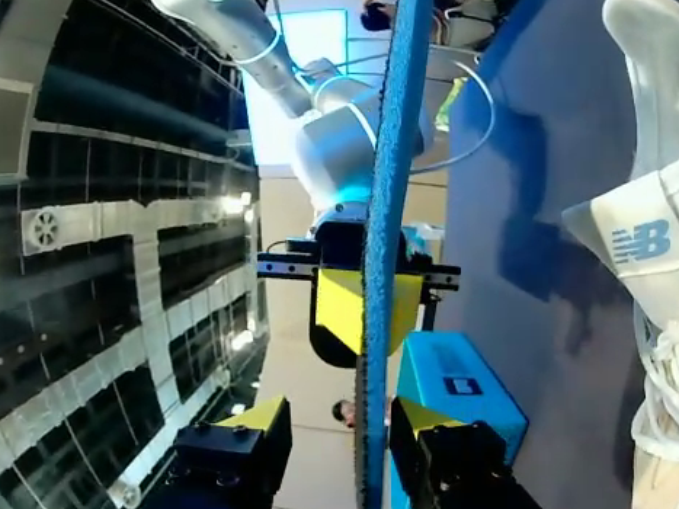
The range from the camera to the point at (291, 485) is 1.692 m.
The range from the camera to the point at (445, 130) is 1.631 m.
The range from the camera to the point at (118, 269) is 3.601 m.
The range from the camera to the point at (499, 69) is 0.456 m.
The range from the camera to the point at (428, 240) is 1.646 m.
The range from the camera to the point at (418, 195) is 2.222 m.
